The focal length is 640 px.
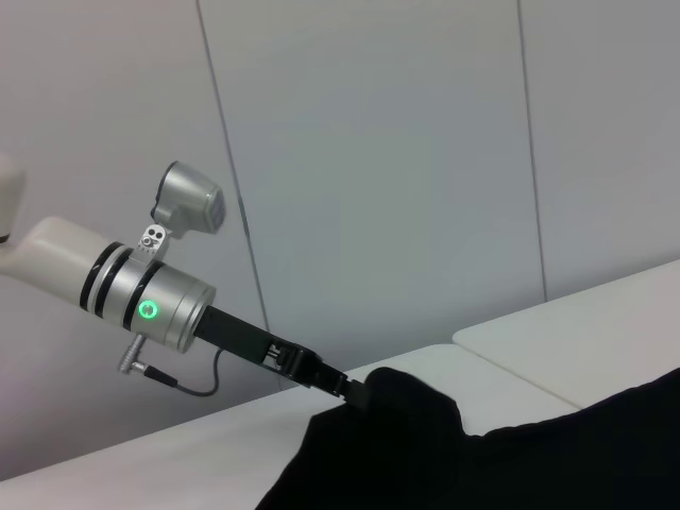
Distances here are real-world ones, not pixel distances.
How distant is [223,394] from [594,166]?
576 millimetres

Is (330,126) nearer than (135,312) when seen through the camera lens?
No

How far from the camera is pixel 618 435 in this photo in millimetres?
530

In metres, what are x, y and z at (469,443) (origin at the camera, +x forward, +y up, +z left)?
(0.550, -0.159, -0.104)

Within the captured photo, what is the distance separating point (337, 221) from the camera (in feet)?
2.606

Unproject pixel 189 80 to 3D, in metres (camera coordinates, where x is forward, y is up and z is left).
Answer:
(0.710, 0.194, 0.172)

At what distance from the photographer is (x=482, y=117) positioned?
817 mm

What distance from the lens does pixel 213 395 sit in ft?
2.610

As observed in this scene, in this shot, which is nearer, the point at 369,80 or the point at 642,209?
the point at 369,80

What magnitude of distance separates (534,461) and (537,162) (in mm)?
458

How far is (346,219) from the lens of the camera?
79.7 centimetres

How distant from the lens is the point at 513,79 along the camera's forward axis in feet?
2.681

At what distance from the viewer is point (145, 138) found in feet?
2.334

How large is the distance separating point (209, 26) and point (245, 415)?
0.424 m

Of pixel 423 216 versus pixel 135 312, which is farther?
pixel 423 216

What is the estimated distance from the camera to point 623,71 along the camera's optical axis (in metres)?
0.858

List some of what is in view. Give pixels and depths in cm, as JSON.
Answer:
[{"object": "grey panelled wall", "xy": [372, 159], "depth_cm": 78.9}]

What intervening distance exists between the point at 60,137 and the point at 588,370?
601 millimetres
